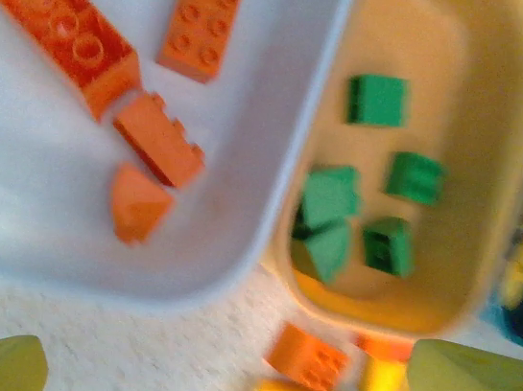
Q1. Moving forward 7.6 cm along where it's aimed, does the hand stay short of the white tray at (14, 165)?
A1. yes

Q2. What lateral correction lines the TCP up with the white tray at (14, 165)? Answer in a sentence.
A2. In the left-right direction, the white tray at (14, 165) is displaced from the claw by 10.8 cm left.

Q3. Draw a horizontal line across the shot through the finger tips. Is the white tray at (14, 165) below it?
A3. No.

